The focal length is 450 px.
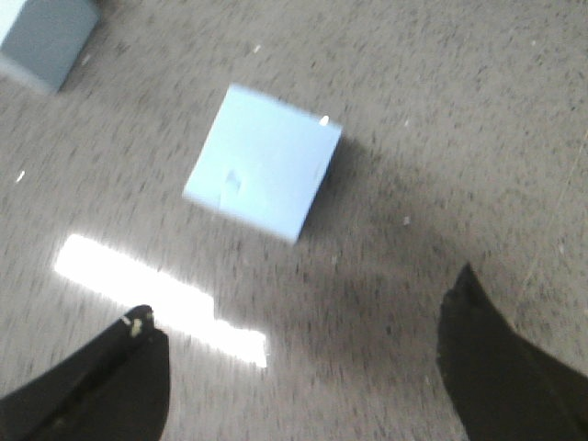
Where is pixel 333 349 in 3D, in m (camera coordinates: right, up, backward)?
(0.025, -0.082, -0.268)

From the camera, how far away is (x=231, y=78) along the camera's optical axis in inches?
11.07

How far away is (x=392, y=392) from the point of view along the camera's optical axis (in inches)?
10.49

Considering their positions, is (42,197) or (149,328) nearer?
(149,328)

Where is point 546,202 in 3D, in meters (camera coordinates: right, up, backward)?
(0.157, 0.004, -0.280)

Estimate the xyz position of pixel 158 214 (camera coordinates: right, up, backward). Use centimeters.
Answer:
(-8.0, -0.3, -27.2)

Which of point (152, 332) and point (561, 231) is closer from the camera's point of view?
point (152, 332)

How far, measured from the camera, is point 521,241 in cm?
27.8

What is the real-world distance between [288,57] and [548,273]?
20.7 centimetres

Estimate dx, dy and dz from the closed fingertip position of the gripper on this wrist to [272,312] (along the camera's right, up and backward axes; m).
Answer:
(-0.014, -0.029, -0.152)

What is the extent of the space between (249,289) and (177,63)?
14.6cm

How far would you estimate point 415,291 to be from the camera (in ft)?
0.894

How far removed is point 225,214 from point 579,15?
0.854 ft

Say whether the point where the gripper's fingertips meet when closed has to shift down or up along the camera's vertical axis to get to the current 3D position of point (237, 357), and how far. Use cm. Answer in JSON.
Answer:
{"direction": "down", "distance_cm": 5.5}

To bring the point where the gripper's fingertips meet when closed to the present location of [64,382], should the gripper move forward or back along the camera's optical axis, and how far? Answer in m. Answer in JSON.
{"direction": "back", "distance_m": 0.038}

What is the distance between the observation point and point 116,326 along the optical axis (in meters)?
0.100

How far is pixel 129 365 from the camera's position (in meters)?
0.094

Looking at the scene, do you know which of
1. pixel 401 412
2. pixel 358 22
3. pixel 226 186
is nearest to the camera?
pixel 226 186

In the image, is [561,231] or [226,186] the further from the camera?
[561,231]

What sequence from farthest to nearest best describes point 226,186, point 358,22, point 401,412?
1. point 358,22
2. point 401,412
3. point 226,186

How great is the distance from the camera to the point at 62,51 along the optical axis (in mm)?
267

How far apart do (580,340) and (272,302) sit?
0.185m

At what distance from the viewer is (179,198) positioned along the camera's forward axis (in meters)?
0.273

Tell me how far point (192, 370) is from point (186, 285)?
49mm

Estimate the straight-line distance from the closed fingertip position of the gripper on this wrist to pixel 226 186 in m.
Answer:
0.112

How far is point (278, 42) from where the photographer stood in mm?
284

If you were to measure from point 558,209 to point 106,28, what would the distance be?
0.983 feet
